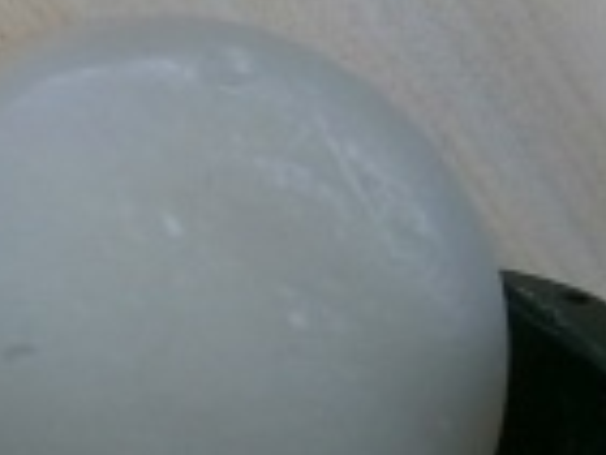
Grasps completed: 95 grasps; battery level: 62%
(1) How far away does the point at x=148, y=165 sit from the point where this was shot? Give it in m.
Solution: 0.075
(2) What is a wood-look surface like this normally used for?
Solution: It is normally used as a tabletop or floor.
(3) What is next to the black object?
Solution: A smooth, rounded, pale grey object is next to it.
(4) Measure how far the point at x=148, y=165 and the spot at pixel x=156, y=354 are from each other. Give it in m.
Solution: 0.015
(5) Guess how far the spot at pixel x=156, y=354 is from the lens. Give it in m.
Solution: 0.076
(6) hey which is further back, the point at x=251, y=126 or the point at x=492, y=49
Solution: point at x=492, y=49
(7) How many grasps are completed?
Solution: 95 grasps
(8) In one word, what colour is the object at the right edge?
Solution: Black
